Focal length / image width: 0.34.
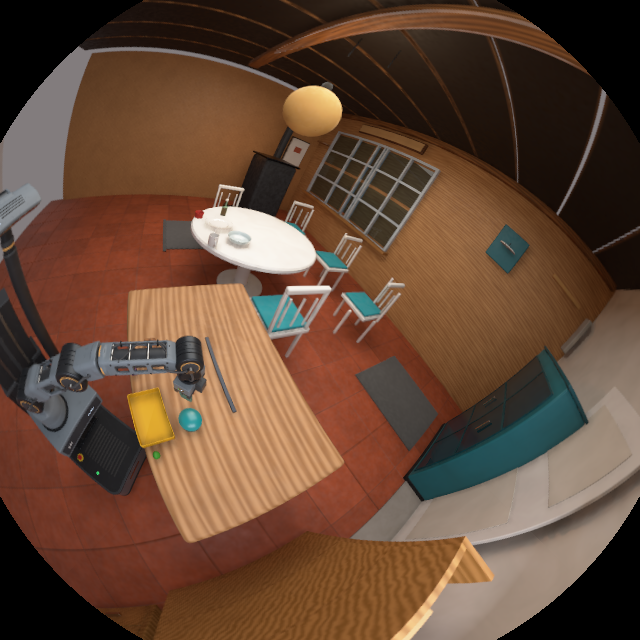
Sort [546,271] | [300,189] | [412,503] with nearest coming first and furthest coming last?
[412,503] < [546,271] < [300,189]

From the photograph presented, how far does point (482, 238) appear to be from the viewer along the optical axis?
2.457 m

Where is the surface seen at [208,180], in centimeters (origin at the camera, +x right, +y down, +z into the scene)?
(-257.5, -322.1, 391.8)

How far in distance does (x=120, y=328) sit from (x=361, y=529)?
2.713 m

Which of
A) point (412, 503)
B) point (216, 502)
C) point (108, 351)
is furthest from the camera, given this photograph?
point (412, 503)

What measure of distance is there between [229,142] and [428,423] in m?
6.342

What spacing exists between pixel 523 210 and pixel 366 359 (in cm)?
318.6

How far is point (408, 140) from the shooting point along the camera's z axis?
2804 millimetres

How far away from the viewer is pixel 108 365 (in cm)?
30.7

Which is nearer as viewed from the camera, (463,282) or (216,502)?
(216,502)

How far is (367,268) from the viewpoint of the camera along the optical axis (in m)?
4.088

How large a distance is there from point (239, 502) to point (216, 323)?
89.5cm

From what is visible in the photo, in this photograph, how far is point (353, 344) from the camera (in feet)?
9.372

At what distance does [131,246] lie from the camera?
2.119 m

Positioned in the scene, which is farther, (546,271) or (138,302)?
(546,271)

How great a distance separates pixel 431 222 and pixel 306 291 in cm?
280.1

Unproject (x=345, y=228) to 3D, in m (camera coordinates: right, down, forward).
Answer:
(0.537, -1.927, 4.347)

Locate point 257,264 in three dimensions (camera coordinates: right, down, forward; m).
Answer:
(-0.517, -0.459, 1.734)

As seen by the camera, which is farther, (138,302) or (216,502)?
(138,302)

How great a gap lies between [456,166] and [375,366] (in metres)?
3.417

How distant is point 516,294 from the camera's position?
86.45 inches

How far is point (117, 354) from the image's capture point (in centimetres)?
33.3

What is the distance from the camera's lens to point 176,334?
37.29 inches
